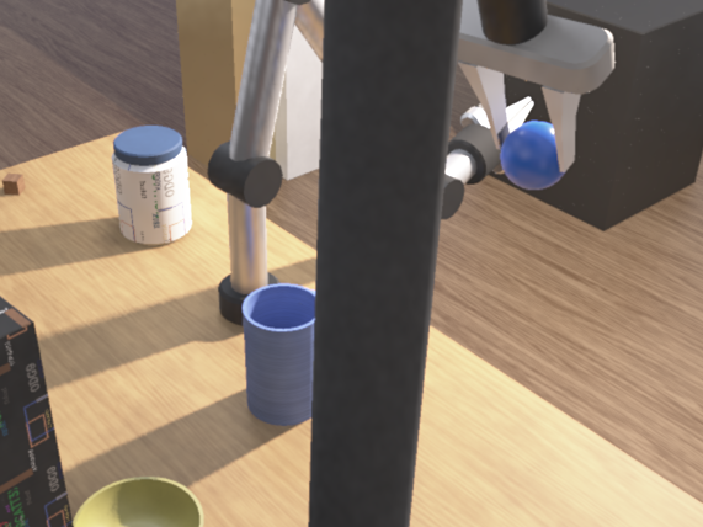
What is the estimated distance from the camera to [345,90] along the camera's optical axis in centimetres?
34.6

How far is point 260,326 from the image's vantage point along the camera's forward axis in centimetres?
87.9

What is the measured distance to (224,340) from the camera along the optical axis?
3.424ft

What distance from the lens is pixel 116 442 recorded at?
91.1 centimetres

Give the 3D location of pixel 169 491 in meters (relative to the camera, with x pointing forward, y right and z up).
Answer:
(0.834, -0.154, -0.193)

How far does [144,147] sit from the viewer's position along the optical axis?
1.14 meters

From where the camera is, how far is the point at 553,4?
2.74 meters

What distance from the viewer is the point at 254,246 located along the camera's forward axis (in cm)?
102.4

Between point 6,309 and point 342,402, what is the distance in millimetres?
302

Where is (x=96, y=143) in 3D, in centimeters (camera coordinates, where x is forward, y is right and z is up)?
(142.1, -36.8, 17.3)

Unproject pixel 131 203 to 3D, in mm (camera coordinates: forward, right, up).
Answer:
(1162, -260, 70)

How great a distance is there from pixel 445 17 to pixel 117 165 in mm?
866

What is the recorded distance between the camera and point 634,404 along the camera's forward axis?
2.26 m

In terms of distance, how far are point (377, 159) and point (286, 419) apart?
2.005ft

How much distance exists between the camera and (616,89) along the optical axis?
8.794 ft
